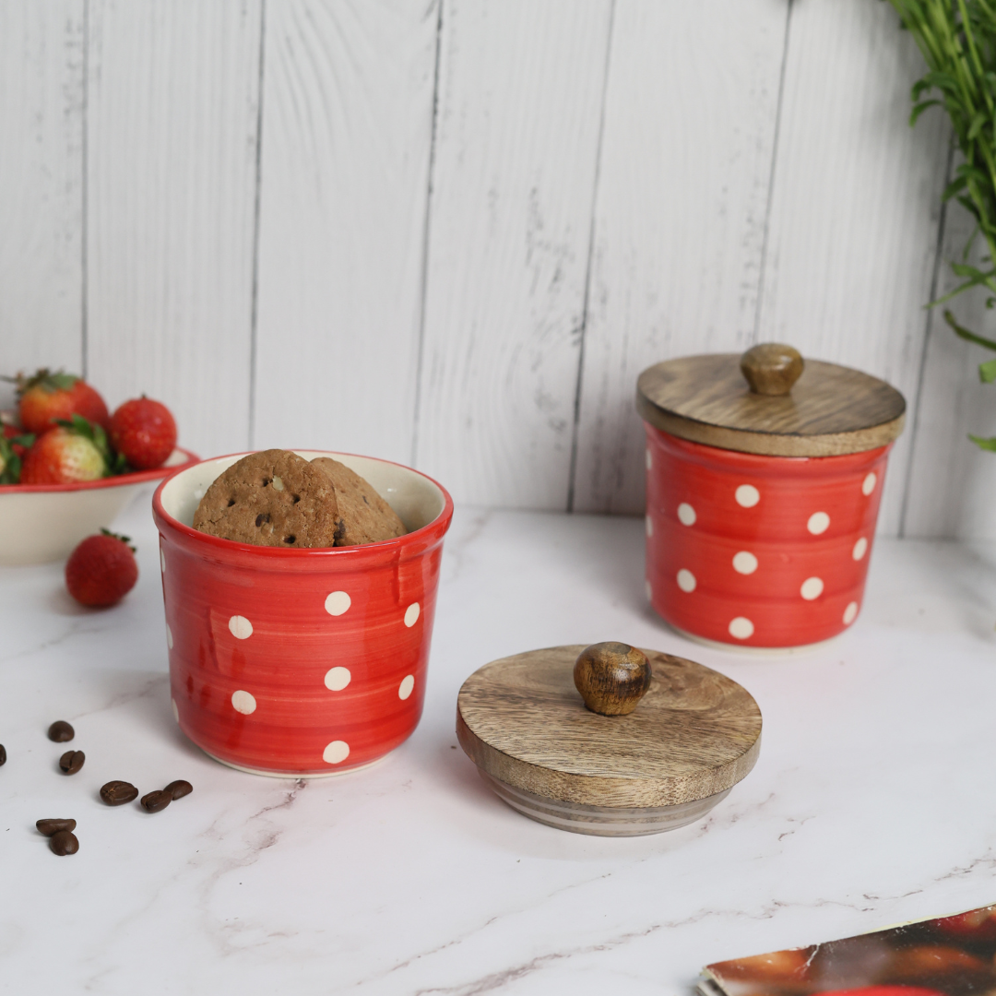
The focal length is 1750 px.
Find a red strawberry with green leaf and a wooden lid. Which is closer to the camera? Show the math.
Red strawberry with green leaf: at (56, 400), depth: about 82.5 cm
Wooden lid: at (609, 749), depth: about 58.5 cm
Compare the depths: 58.5 < 82.5
Answer: wooden lid
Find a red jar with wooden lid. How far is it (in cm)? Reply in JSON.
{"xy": [762, 493], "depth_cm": 71.8}
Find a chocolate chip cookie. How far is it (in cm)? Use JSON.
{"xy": [271, 503], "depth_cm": 60.8}
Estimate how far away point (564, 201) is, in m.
0.863
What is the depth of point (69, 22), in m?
0.828
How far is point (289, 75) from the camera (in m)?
0.838
